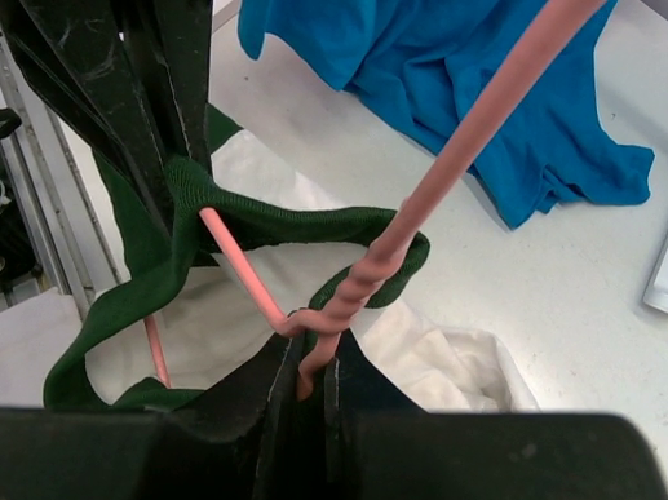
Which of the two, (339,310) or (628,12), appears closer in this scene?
(339,310)

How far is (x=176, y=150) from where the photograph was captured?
6.50 inches

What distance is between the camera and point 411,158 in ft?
1.729

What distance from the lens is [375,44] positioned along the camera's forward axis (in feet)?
1.705

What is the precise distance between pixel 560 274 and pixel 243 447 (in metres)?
0.449

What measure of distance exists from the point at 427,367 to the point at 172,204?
29.7cm

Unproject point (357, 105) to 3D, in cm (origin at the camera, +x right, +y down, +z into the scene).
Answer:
(2.6, -16.0, 56.6)

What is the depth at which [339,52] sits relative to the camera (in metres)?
0.436

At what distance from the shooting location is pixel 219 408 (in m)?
0.078

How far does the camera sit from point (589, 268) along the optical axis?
0.457 meters

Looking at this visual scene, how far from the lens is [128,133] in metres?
0.147

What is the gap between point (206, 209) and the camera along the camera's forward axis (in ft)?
0.490

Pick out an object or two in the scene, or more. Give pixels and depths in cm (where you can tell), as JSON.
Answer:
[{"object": "pink hanger", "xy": [494, 118]}, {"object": "table", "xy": [558, 278], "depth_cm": 45.3}]

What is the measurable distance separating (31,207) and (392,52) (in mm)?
400

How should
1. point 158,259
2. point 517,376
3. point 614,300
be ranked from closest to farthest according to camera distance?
point 158,259, point 517,376, point 614,300

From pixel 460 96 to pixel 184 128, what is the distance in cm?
39.5

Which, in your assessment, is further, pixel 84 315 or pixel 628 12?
pixel 628 12

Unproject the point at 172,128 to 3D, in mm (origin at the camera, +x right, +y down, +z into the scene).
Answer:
(-51, -39, 163)
